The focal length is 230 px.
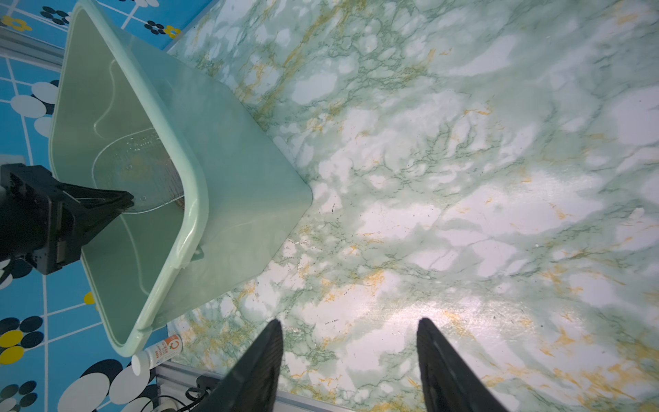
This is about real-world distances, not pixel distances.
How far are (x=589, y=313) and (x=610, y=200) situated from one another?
100 mm

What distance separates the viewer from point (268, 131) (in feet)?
1.305

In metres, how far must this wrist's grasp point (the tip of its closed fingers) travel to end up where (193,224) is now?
0.154

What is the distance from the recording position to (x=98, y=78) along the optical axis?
1.141ft

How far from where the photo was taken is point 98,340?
540mm

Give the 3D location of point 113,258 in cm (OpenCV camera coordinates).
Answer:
(-31.8, 7.4, 31.9)

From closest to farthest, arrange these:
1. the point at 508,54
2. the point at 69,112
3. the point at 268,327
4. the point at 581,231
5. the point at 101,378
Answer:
the point at 268,327 → the point at 581,231 → the point at 508,54 → the point at 69,112 → the point at 101,378

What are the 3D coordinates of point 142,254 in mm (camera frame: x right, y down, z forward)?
(-300, 75, 344)

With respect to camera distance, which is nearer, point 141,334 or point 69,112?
point 141,334

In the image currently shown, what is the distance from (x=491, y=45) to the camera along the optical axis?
0.820 ft

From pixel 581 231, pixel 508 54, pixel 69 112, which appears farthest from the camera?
pixel 69 112

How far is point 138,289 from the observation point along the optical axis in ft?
1.020

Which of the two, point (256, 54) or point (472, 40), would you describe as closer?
point (472, 40)

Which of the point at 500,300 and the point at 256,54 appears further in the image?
the point at 256,54

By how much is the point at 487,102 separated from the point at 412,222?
0.149 meters

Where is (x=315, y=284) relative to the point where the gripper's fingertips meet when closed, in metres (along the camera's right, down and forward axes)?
(-0.041, 0.070, 0.261)

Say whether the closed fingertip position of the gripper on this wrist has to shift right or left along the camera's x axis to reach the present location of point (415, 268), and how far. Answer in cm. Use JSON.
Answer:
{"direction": "right", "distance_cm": 9.1}

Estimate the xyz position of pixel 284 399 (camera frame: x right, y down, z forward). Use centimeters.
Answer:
(-9.9, 31.2, 38.8)

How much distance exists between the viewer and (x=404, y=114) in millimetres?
292

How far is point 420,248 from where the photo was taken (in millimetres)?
284

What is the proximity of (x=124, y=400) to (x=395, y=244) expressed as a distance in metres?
0.766

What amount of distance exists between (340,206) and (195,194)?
0.192 meters

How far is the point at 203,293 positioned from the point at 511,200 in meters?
0.372

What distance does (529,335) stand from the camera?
23.6 centimetres

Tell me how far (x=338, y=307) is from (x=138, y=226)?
0.340m

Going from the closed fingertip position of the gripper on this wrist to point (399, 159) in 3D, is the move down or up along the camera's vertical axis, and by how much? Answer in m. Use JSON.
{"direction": "up", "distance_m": 0.101}

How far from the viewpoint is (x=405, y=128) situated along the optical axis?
29.2cm
